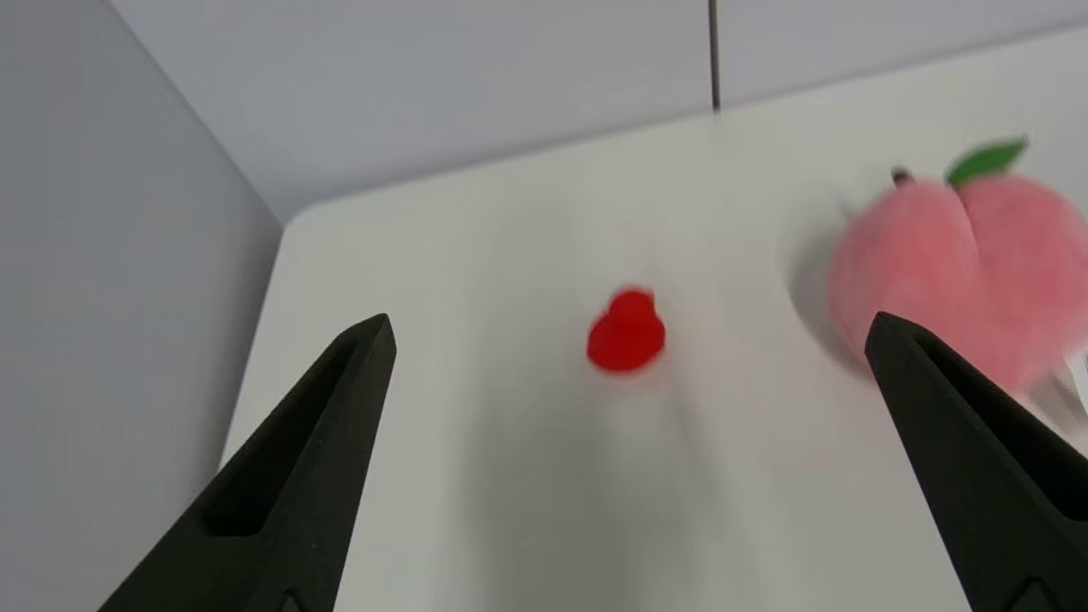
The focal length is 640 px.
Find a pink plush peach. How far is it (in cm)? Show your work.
Location: (972, 256)
Endpoints: (895, 189), (1040, 379)
Apparent size = √((1040 − 895)² + (379 − 189)²) = 239 px
Physical size ≈ 11.2 cm
Depth = focal length × physical size / apparent size = 640 × 11.2 / 239 = 30.0 cm
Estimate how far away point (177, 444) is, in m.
0.386
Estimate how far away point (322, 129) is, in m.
0.510
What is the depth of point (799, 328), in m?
0.379
